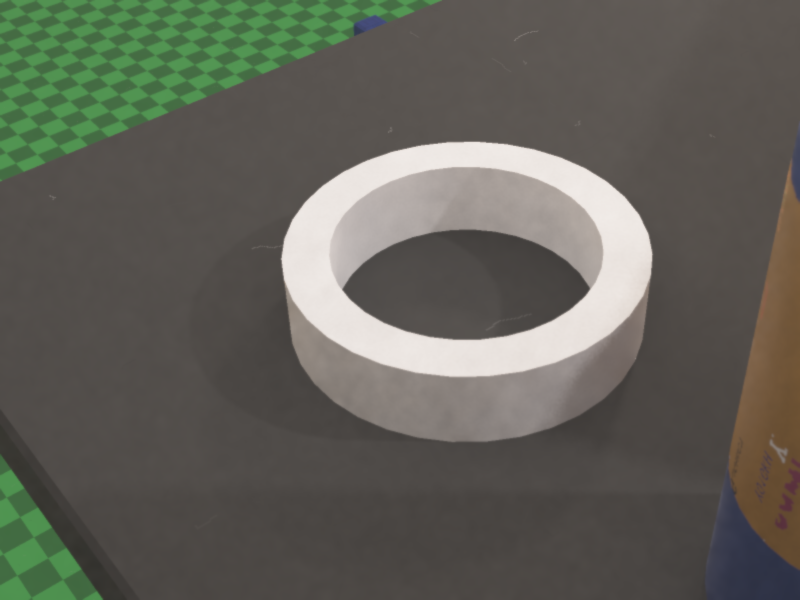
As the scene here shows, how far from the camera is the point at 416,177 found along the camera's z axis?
0.372 meters

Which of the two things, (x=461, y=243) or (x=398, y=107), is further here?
(x=398, y=107)

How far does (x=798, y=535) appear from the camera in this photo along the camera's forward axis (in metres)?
0.235

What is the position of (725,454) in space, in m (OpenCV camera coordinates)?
(0.083, 0.039, 0.315)

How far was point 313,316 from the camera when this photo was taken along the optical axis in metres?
0.324

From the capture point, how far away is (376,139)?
0.427 meters

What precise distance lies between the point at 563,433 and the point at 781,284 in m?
0.115

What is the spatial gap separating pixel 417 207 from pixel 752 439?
16.3 centimetres

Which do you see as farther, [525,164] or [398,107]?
[398,107]

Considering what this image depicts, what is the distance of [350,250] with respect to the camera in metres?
0.368

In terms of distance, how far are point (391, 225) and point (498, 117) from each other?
7.9 cm

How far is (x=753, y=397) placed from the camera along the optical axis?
237 millimetres

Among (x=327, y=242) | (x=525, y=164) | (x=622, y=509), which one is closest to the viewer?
(x=622, y=509)

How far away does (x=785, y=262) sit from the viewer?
0.701 ft

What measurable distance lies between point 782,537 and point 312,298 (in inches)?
5.53

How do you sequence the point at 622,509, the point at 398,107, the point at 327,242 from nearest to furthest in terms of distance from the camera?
1. the point at 622,509
2. the point at 327,242
3. the point at 398,107

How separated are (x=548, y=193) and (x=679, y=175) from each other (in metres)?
0.062

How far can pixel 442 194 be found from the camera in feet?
1.241

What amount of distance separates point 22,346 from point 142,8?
7.119ft

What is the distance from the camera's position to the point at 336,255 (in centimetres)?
35.7

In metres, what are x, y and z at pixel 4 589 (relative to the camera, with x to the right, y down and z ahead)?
(-0.446, 0.326, 1.395)

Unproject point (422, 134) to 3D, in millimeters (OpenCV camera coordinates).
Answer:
(8, -57, 429)
